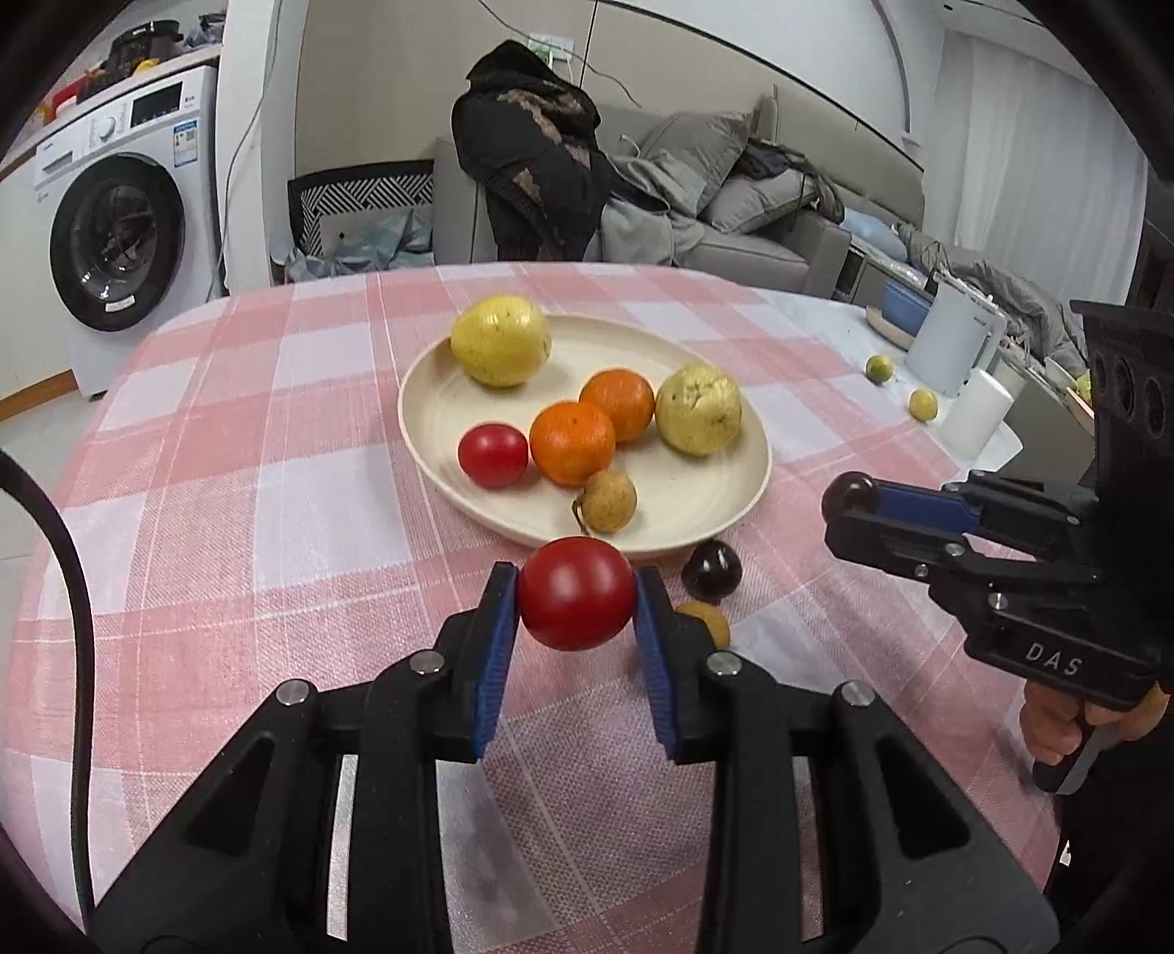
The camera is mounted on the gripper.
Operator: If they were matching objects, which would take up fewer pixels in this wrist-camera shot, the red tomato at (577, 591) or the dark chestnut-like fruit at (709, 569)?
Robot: the dark chestnut-like fruit
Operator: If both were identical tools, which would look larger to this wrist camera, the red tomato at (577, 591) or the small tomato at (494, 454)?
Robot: the red tomato
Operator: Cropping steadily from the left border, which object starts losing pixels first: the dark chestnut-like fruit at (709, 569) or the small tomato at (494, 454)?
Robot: the small tomato
